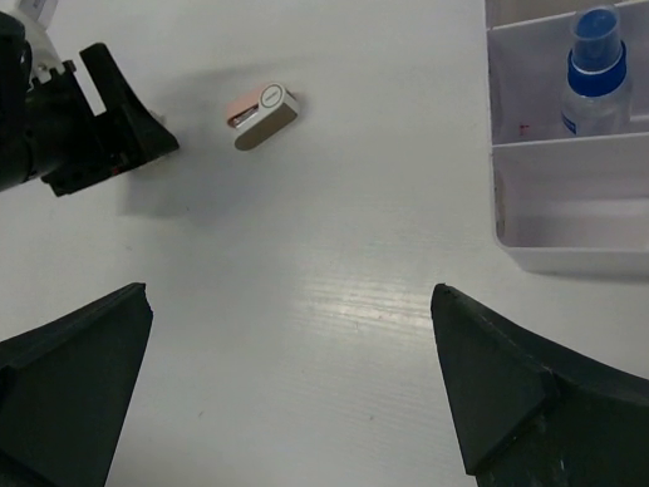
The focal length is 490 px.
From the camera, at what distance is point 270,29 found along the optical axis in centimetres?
44.6

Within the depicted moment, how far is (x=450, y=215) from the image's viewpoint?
0.335 metres

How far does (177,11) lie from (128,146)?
8.33 inches

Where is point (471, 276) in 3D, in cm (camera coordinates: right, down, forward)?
(9.4, 2.1, 32.0)

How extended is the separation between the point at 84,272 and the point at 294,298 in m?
0.249

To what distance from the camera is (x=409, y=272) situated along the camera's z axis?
339mm

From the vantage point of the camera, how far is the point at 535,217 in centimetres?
30.8

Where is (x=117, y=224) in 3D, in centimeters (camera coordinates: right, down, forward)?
(-20.7, -2.0, 48.5)

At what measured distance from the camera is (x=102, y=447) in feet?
0.379

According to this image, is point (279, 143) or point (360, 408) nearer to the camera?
point (360, 408)

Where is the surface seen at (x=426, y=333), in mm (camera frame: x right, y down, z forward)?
(66, 58, 326)

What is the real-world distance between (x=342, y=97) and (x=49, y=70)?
0.731ft

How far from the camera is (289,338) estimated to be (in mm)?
370

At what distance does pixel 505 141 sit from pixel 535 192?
0.131ft

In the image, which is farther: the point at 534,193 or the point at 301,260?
the point at 301,260

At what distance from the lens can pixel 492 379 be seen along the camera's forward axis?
0.102m

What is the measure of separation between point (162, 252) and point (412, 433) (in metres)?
0.268

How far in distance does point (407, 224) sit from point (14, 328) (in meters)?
0.450

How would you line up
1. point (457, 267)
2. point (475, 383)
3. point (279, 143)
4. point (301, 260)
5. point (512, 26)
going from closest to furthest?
point (475, 383)
point (512, 26)
point (457, 267)
point (301, 260)
point (279, 143)

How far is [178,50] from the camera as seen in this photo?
49.9 centimetres

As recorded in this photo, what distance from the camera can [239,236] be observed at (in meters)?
0.412

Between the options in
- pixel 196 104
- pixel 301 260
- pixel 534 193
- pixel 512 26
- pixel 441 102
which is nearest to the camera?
pixel 512 26

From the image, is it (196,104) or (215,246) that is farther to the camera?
(196,104)
